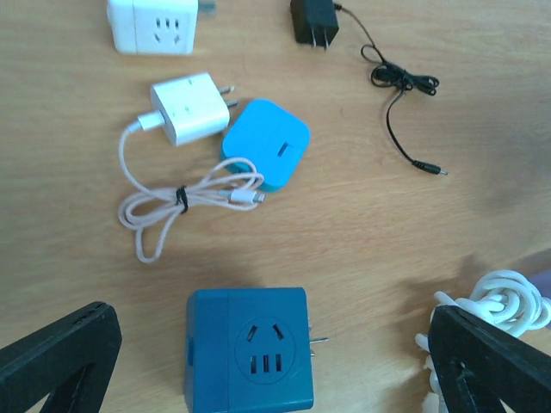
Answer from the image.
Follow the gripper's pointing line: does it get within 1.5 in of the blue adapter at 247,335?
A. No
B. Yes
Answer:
A.
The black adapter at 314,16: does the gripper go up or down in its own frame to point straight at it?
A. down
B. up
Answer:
B.
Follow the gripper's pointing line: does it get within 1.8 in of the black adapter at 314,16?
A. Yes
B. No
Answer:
B.
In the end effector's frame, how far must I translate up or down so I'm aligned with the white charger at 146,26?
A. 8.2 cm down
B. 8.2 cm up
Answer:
B.
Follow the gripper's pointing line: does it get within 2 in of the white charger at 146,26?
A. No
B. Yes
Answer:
A.
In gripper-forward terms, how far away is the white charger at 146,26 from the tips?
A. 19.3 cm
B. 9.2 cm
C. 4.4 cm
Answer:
A.
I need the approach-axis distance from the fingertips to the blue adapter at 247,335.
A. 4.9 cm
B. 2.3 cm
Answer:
A.
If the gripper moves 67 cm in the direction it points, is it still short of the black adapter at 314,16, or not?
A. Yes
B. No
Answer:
B.
